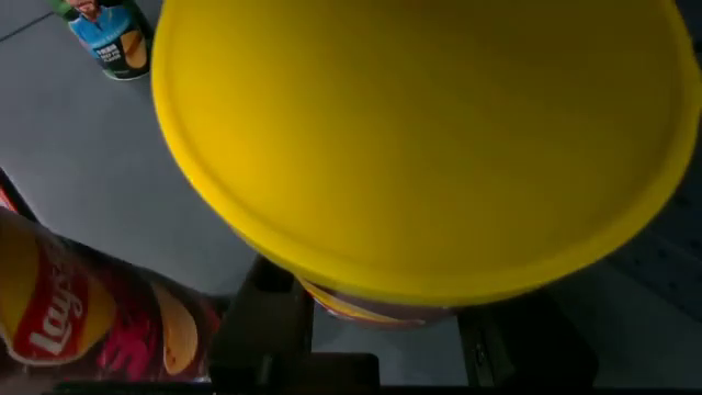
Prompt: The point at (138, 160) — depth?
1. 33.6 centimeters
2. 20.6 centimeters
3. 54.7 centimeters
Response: 1. 33.6 centimeters

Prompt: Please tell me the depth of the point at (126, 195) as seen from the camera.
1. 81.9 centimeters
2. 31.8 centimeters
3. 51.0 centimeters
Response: 2. 31.8 centimeters

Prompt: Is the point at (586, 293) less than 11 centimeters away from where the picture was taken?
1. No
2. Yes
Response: 1. No

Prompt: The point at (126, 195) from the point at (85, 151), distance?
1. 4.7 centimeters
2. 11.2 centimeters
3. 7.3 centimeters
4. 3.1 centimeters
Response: 3. 7.3 centimeters

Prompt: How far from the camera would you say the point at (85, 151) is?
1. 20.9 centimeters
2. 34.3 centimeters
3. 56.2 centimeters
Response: 2. 34.3 centimeters

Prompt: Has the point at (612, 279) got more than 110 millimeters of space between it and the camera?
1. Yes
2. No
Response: 1. Yes

